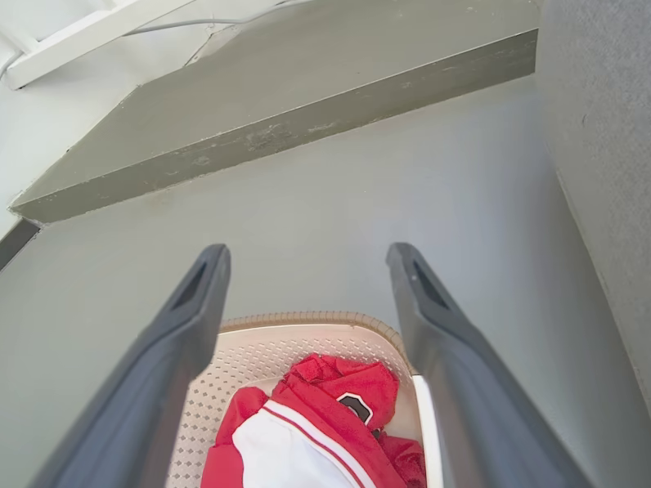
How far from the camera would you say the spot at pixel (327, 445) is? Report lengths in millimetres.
359
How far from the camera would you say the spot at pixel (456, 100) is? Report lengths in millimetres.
570
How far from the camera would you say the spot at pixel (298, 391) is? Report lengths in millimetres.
400
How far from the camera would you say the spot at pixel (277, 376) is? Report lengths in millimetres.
442
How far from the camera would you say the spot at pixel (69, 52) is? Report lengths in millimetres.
605
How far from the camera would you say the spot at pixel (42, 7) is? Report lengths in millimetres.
616
